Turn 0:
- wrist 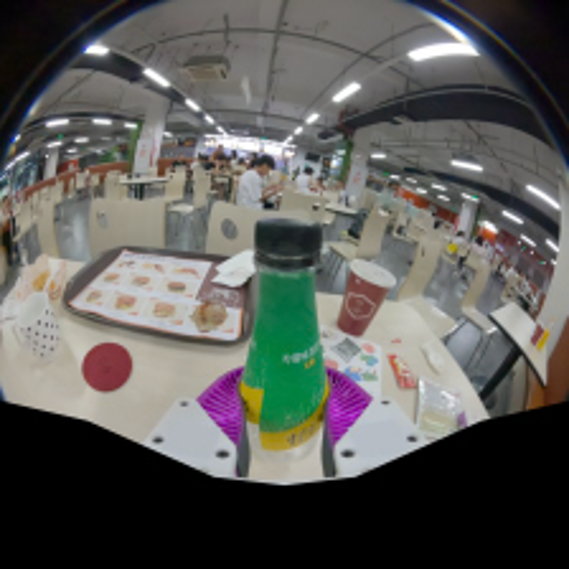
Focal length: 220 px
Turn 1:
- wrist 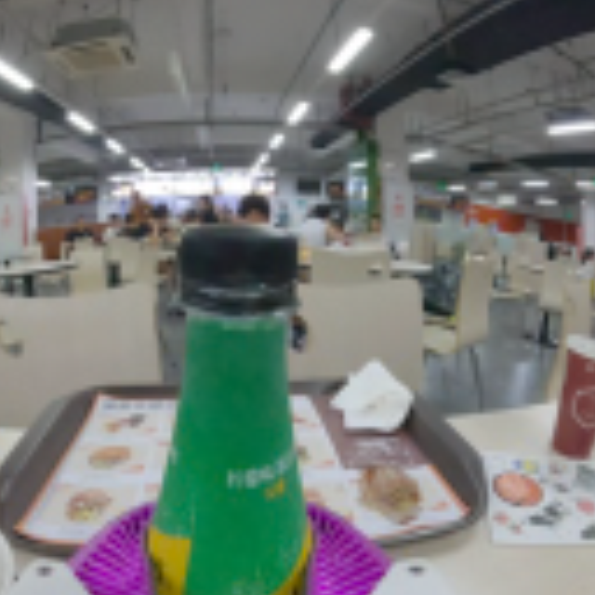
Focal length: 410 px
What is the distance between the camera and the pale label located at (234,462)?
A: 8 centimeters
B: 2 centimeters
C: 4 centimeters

A

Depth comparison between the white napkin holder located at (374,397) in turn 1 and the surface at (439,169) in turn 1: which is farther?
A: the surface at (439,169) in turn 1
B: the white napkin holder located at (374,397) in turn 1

A

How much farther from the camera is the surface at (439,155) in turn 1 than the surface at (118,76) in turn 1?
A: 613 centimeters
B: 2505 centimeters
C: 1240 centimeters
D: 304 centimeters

D

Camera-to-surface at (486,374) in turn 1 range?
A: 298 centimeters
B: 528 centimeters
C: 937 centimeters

A

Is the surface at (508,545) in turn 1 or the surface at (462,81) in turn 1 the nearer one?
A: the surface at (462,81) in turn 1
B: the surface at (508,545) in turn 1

B

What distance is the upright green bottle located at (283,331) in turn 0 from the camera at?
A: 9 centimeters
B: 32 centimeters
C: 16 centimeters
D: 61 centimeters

A

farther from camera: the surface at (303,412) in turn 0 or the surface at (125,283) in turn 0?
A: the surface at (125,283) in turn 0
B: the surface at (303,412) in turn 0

A

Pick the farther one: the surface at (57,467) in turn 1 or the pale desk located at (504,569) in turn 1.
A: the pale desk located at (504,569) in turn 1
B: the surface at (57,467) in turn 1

B

